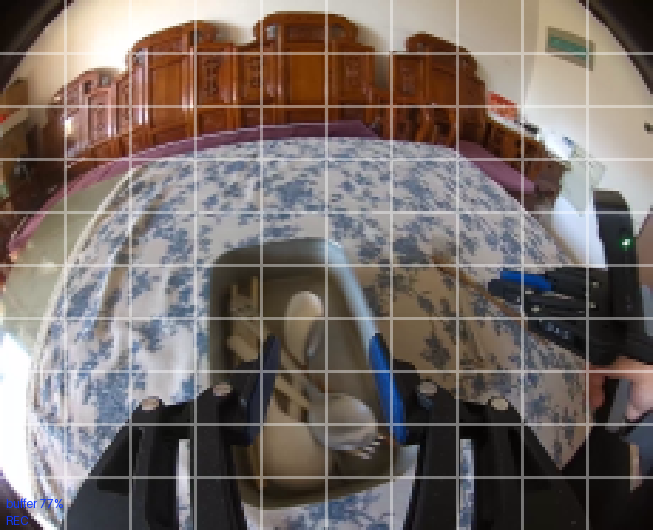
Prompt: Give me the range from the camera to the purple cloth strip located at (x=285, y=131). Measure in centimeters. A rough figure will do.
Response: 97 centimetres

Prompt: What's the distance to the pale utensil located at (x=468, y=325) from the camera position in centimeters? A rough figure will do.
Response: 24 centimetres

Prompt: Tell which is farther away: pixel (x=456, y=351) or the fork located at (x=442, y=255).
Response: the fork located at (x=442, y=255)

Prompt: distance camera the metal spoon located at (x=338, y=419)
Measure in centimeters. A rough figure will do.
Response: 15 centimetres

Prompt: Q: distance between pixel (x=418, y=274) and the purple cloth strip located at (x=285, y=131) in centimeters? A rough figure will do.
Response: 98 centimetres

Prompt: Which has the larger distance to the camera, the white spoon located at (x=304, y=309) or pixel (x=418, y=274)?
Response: pixel (x=418, y=274)

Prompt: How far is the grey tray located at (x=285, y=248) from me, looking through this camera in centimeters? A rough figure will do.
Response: 24 centimetres

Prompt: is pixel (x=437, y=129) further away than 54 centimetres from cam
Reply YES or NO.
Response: YES

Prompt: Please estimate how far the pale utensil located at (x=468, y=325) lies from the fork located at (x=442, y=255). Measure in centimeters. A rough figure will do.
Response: 11 centimetres

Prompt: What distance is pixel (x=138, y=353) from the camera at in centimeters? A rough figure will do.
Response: 19 centimetres

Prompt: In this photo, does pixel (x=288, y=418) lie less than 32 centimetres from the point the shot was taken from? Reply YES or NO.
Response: YES

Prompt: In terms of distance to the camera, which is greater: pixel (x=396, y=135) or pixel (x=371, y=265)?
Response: pixel (x=396, y=135)

